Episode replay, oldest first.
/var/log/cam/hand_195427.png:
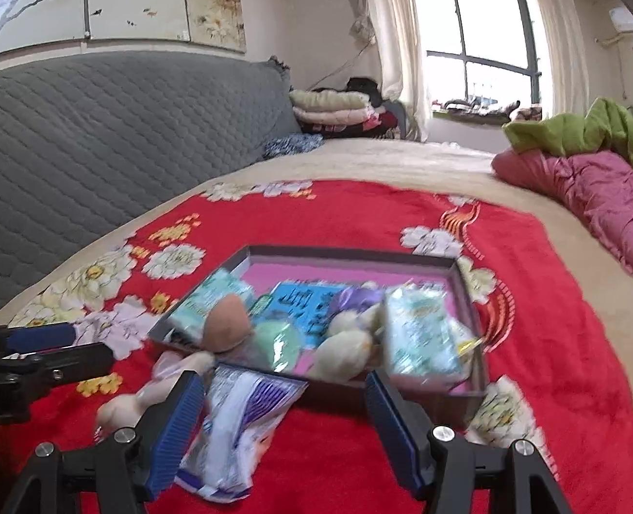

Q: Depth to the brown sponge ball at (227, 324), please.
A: About 22.9 centimeters.
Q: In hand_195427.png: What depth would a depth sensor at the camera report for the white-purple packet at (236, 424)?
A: Maybe 16.4 centimeters.
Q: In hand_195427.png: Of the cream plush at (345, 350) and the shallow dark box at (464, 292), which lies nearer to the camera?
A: I'd say the cream plush.
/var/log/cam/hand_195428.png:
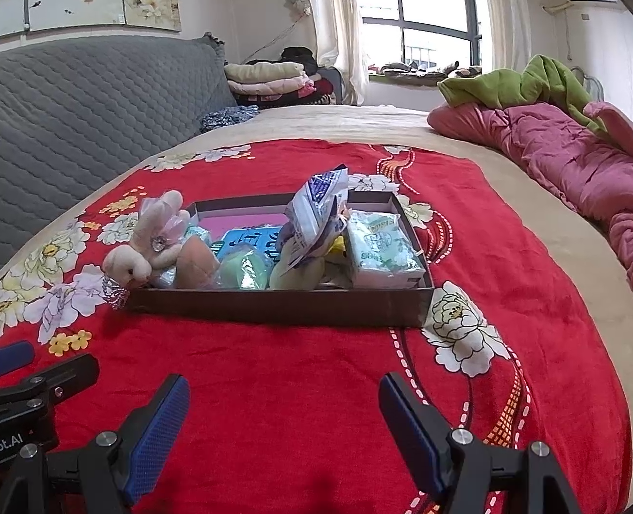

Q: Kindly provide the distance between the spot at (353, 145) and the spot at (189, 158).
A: Around 42.1 centimeters.
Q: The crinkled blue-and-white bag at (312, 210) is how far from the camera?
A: The crinkled blue-and-white bag at (312, 210) sits about 22.9 centimeters away.
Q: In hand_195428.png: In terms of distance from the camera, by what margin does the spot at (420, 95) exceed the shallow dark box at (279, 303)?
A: Just about 223.9 centimeters.
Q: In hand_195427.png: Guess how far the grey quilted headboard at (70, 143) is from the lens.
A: I'd estimate 51.2 centimeters.
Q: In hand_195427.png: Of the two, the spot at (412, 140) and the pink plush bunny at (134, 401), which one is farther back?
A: That would be the spot at (412, 140).
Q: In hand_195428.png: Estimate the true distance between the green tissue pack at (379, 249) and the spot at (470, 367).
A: About 11.4 centimeters, straight-line.
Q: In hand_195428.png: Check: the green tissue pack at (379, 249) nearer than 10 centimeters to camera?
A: No.
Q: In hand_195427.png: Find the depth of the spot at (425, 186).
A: 78.2 centimeters.
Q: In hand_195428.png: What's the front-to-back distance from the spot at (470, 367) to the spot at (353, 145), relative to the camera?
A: by 47.2 centimeters
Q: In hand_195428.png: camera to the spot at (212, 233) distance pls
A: The spot at (212, 233) sits about 40.1 centimeters away.
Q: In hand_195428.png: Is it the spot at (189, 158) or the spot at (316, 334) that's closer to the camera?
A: It looks like the spot at (316, 334) is nearer.
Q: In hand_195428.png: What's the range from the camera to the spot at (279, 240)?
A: The depth is 29.6 centimeters.
